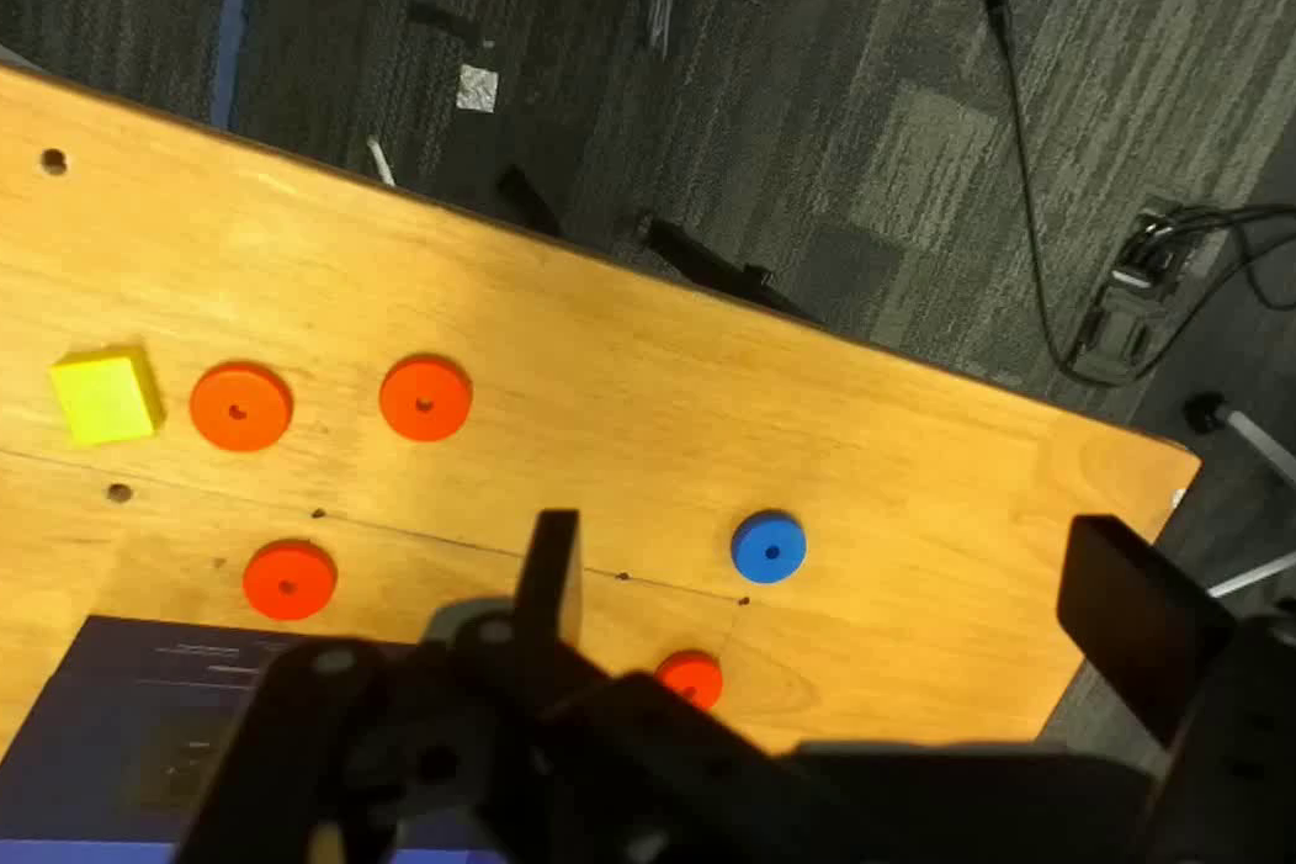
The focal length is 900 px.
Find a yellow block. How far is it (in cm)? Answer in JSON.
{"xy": [105, 399], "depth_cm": 33.8}
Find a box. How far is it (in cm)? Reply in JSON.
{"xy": [100, 742], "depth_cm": 32.9}
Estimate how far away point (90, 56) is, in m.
1.040
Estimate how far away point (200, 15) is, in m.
1.044
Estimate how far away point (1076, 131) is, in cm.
133.2
